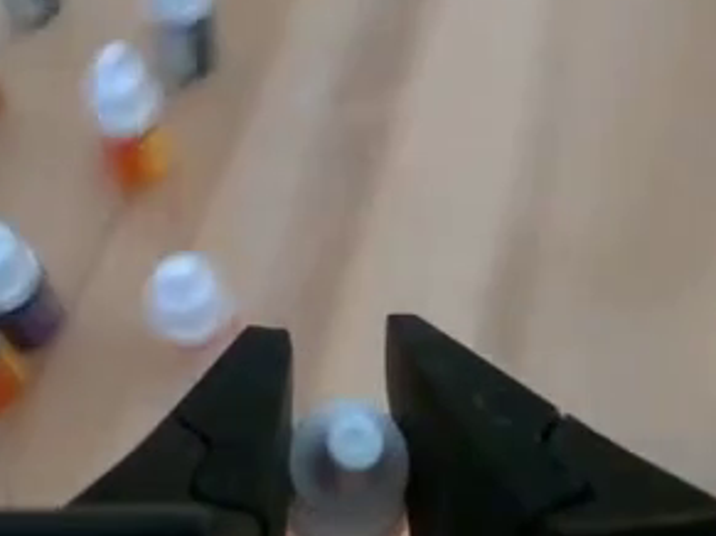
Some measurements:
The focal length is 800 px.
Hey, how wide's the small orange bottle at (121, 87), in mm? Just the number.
18

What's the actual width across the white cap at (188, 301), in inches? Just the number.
0.8

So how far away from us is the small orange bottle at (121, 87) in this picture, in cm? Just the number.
21.2

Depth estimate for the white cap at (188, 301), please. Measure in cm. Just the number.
17.9

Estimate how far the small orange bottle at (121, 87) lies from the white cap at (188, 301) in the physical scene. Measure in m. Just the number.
0.066

